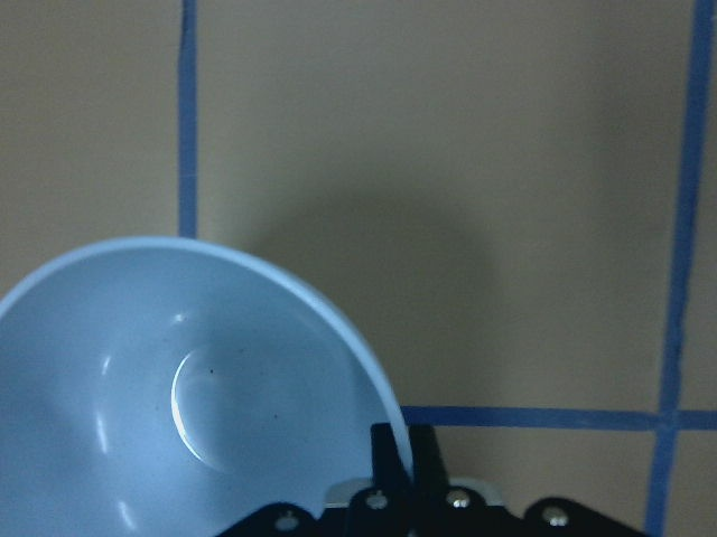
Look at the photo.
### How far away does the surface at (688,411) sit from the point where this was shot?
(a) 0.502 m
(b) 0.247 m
b

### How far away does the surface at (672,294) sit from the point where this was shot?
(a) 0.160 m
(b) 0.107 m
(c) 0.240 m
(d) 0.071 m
c

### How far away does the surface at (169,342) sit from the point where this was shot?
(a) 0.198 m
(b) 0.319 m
a

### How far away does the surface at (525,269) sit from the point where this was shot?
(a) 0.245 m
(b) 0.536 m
a

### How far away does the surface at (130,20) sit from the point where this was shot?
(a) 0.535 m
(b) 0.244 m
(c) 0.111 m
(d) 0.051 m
b

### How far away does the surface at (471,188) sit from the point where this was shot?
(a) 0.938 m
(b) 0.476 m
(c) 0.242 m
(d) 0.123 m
c

